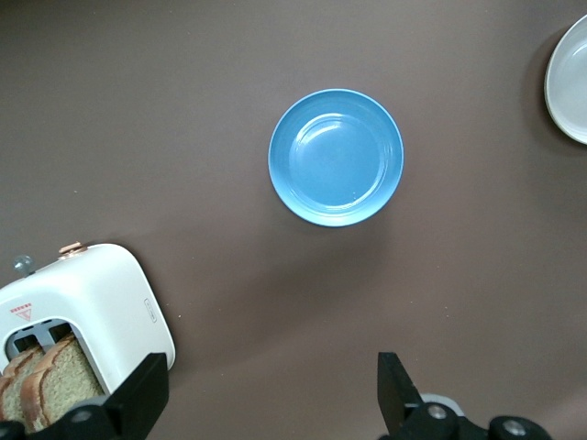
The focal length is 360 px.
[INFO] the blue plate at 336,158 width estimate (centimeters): 19.8
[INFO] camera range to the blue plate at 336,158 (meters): 0.536
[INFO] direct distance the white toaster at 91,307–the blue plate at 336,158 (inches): 14.9
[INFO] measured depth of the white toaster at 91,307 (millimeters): 407
